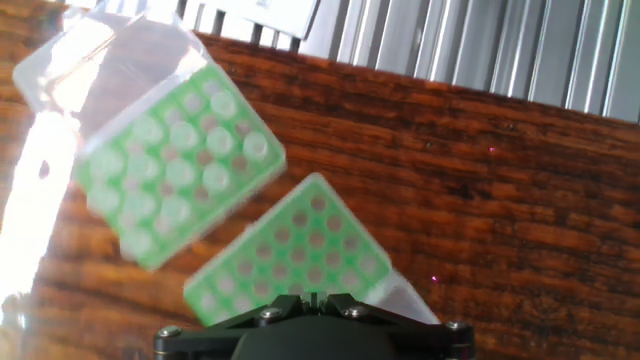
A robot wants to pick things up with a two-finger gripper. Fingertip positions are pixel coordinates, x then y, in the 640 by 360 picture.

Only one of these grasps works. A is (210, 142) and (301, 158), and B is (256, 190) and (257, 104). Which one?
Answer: B

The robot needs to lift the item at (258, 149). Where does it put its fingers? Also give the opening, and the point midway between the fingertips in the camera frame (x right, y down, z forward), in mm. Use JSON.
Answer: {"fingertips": [[232, 167], [280, 127]], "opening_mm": 43, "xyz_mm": [-45, -19, 309]}

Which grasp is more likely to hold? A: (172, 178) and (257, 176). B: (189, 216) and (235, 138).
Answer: A

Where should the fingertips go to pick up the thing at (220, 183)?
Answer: [[192, 178], [238, 177]]

